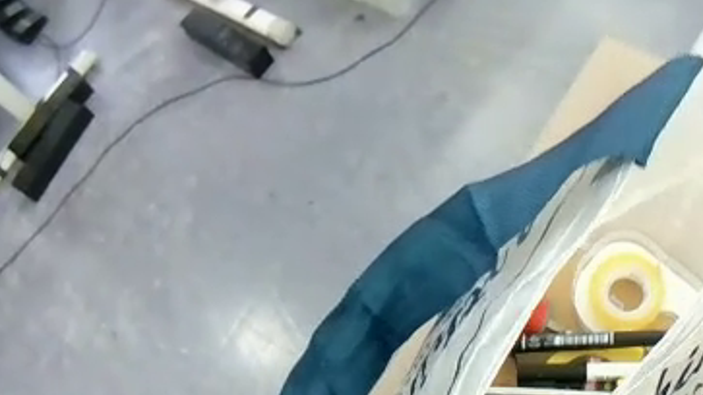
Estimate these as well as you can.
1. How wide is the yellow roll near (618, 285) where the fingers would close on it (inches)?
Around 2.1 in.
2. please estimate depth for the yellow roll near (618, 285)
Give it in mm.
Around 406 mm.
